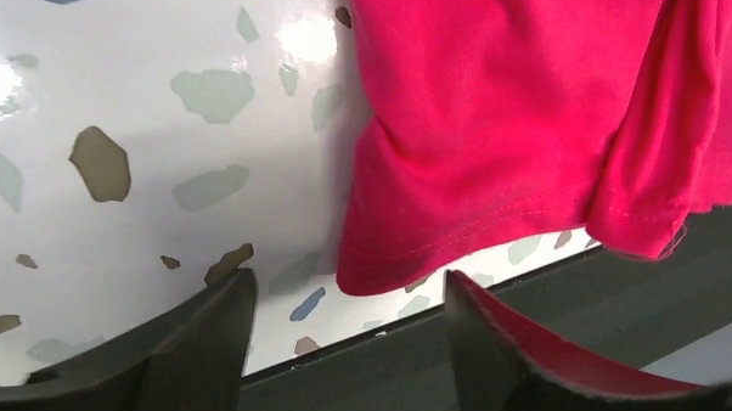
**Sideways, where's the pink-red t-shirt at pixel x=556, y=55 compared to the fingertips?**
64 mm to the right

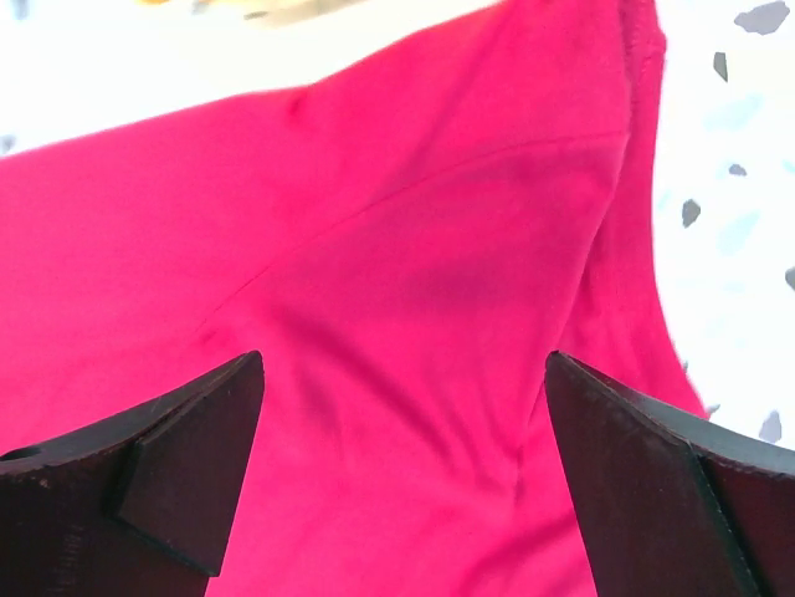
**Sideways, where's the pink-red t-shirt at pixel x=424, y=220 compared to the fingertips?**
9 mm to the right

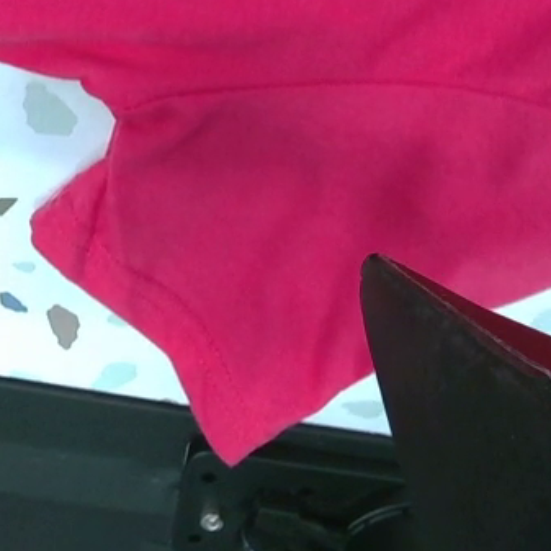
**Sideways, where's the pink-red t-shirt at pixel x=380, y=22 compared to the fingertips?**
59 mm to the right

